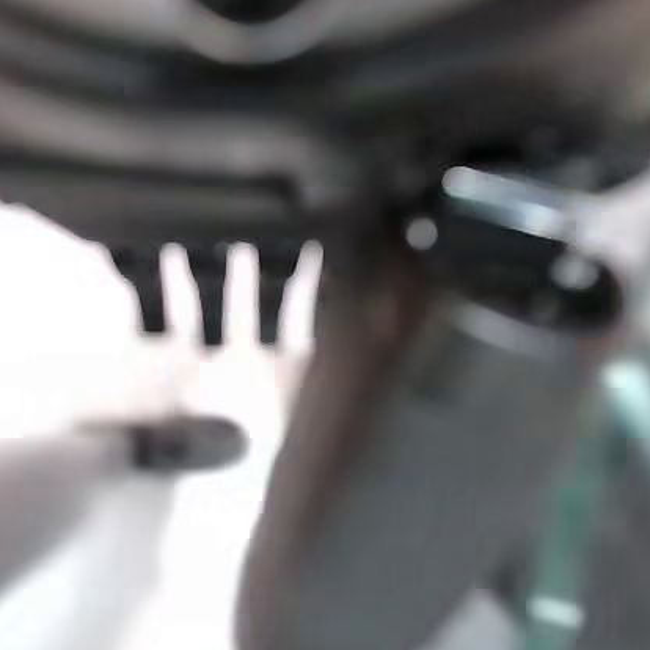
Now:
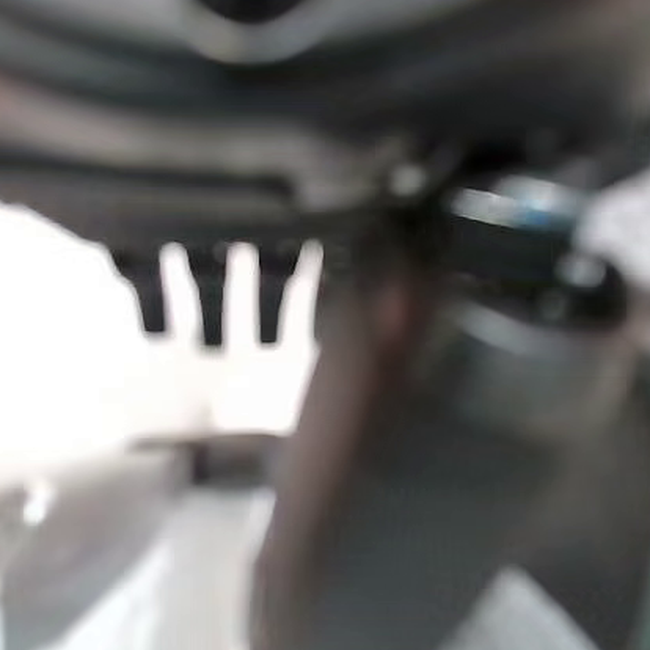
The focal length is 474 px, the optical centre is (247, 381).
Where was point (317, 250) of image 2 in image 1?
on the gripper
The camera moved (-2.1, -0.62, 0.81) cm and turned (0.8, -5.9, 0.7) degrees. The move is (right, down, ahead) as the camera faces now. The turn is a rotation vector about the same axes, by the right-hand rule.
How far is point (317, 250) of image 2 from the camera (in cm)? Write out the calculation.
In image 1: it moves with the camera, so can't triangulate
Estimated depth ≈ 10.9 cm
